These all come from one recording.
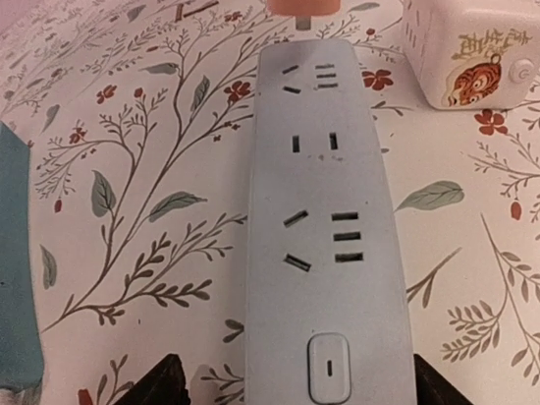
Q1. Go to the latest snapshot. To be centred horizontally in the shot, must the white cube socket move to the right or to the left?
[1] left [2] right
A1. 1

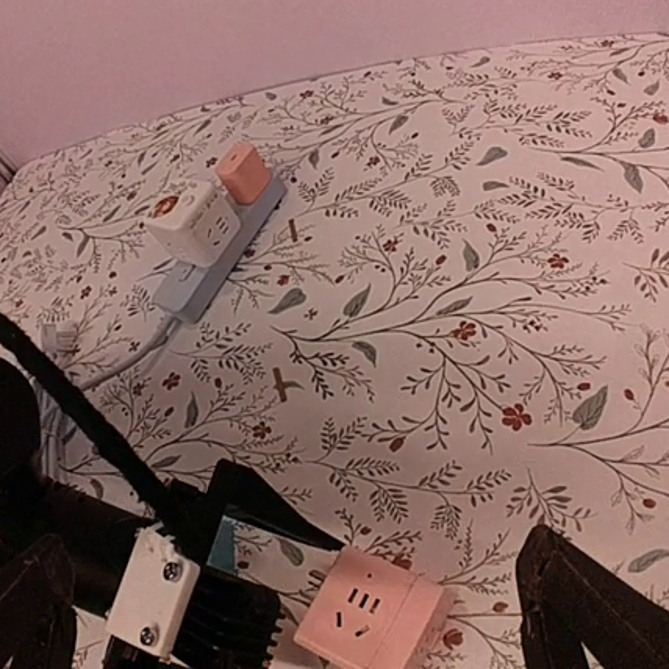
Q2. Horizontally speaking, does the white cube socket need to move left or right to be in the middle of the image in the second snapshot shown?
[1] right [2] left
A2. 1

